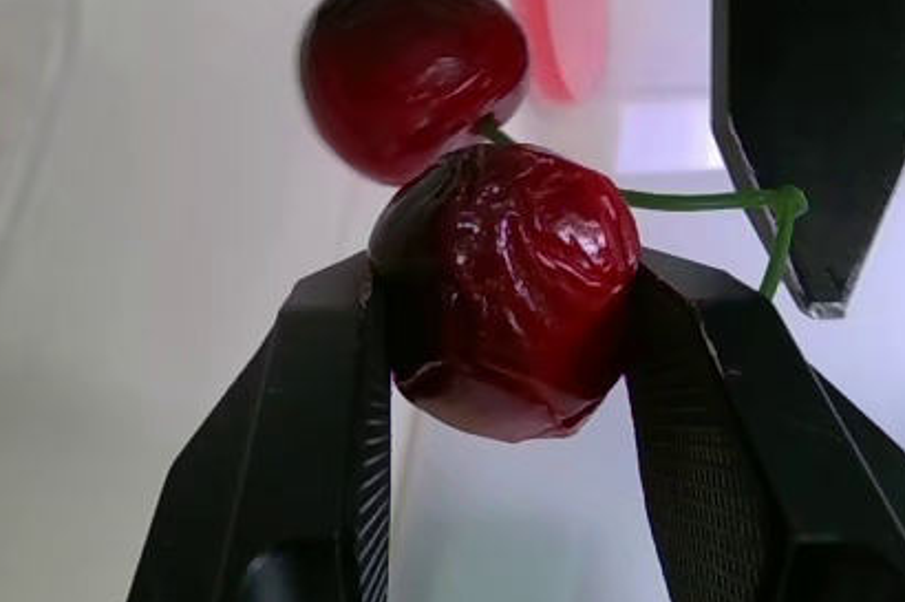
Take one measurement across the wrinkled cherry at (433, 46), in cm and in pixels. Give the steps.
Physical size ≈ 3.0 cm
Edge pixels: (314, 120), (502, 4)
Size in pixels = √((502 - 314)² + (120 - 4)²) = 221 px
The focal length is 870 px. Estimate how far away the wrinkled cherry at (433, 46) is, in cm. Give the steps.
Depth = focal length × physical size / size in pixels = 870 × 3.0 / 221 = 11.8 cm
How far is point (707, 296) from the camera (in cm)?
8.0
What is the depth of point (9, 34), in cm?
21.4
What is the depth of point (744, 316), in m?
0.08
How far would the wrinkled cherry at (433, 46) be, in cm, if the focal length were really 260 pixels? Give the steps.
Depth = focal length × physical size / size in pixels = 260 × 3.0 / 221 = 3.5 cm
